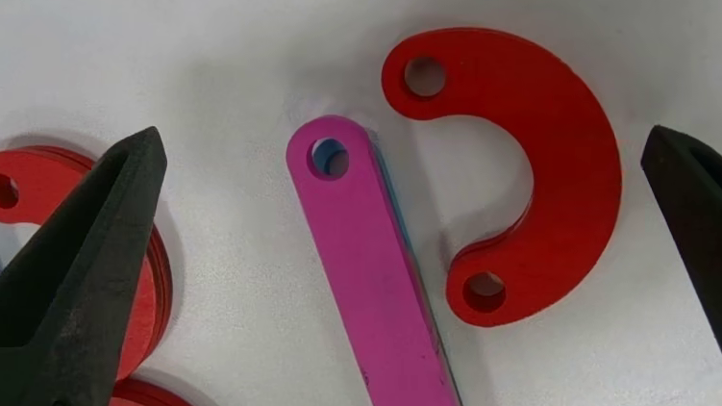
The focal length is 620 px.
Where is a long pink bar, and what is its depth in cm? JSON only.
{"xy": [349, 208], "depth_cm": 14.0}
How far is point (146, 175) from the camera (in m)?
0.11
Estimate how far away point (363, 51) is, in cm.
14.2
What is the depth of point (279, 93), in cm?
14.9
